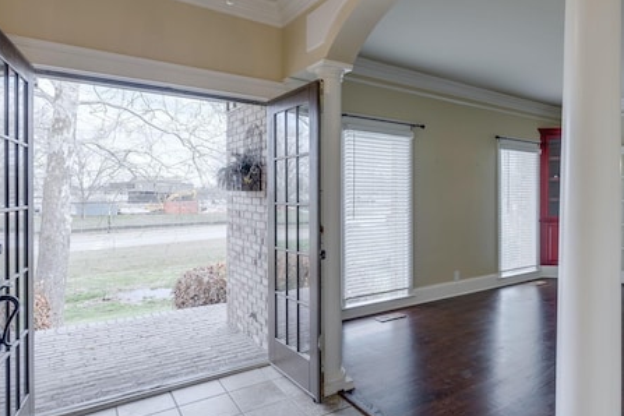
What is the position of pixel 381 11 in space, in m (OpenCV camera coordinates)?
(0.46, -1.28, 2.75)

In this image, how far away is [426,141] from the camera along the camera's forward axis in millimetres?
5256

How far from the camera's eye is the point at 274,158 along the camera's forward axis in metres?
3.56

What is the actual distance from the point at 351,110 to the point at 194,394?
311cm

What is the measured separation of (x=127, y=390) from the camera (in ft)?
10.9

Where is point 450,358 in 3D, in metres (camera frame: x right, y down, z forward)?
(1.20, 1.30, 3.58)

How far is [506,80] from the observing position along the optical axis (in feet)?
17.0

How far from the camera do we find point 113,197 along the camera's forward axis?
245 inches

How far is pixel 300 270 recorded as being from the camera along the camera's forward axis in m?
3.21

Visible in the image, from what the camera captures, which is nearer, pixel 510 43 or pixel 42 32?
pixel 42 32

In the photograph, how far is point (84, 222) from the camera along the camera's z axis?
610cm

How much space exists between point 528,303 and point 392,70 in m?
3.35

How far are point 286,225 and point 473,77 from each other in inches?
130

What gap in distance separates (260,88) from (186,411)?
2.40m

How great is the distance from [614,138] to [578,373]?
33.6 inches

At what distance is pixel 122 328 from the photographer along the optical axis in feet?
16.2

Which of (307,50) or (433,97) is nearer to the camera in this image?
(307,50)

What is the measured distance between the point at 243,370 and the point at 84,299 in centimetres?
358

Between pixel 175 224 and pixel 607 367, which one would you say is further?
pixel 175 224

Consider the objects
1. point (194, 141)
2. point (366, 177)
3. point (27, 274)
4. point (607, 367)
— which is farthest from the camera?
point (194, 141)

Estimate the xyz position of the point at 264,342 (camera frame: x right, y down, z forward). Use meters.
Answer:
(-0.41, 1.23, 4.00)

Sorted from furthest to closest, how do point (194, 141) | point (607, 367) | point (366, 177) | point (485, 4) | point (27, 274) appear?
point (194, 141)
point (366, 177)
point (485, 4)
point (27, 274)
point (607, 367)

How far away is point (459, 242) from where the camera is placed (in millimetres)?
5578
